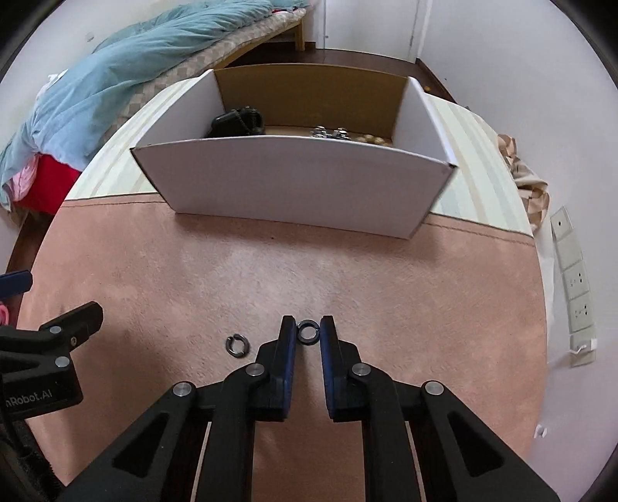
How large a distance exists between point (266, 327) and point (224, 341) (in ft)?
0.085

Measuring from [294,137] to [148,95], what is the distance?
521 millimetres

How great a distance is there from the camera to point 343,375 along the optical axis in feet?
0.242

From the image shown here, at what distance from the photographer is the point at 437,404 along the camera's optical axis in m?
0.054

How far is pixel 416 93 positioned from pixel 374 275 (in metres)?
0.135

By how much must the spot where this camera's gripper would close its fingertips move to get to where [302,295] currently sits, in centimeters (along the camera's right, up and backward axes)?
(-0.4, 1.8, -0.8)

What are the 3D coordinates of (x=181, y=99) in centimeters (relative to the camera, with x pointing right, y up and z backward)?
(-9.4, 12.2, -12.8)

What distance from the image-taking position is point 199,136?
166 millimetres

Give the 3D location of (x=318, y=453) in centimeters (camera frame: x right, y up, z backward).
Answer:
(0.6, -10.4, -9.8)

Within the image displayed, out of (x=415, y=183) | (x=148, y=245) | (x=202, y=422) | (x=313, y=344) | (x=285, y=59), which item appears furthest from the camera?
(x=285, y=59)

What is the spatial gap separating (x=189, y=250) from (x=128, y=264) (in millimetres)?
58

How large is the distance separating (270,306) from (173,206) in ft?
0.350

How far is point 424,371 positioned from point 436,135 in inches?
5.26

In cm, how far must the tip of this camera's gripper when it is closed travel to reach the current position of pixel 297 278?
3.1

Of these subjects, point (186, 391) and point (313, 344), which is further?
point (313, 344)

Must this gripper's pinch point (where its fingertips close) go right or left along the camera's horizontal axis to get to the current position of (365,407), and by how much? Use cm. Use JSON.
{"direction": "right", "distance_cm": 1.7}

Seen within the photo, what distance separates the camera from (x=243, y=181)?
0.404 ft

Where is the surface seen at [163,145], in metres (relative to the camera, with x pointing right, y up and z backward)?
(-0.076, 0.062, -0.098)

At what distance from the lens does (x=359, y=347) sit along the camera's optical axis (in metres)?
0.124

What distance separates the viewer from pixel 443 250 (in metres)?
0.149

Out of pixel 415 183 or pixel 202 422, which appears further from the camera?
pixel 415 183

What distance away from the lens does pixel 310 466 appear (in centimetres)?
9.4

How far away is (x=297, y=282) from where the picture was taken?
0.141 meters

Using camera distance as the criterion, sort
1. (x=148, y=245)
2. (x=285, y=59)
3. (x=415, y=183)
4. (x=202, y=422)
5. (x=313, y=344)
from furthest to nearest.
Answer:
(x=285, y=59)
(x=148, y=245)
(x=313, y=344)
(x=415, y=183)
(x=202, y=422)

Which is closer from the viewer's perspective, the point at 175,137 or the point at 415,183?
the point at 415,183

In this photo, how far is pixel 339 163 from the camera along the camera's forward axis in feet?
0.339

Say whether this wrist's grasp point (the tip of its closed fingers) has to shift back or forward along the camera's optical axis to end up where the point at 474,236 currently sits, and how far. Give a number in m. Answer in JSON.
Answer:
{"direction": "forward", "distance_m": 0.025}
